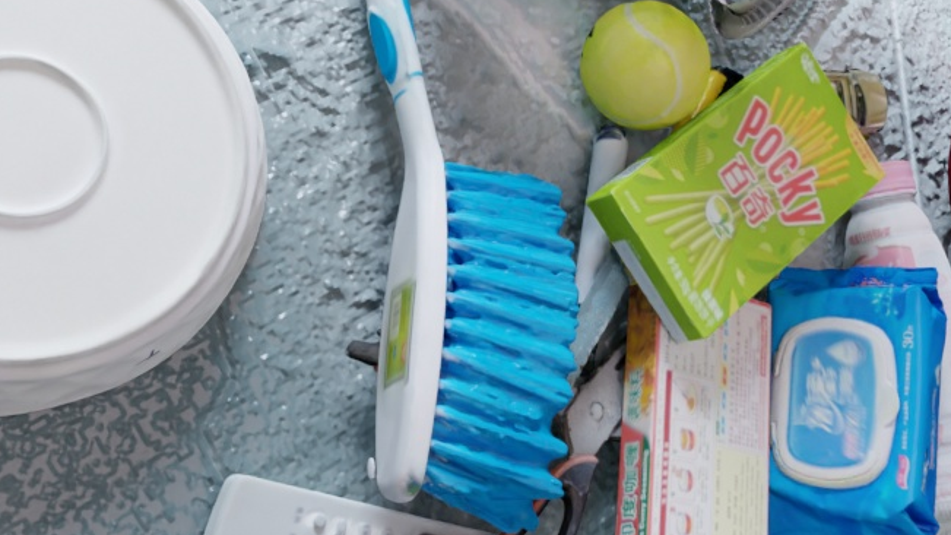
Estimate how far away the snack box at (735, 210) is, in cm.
67.0
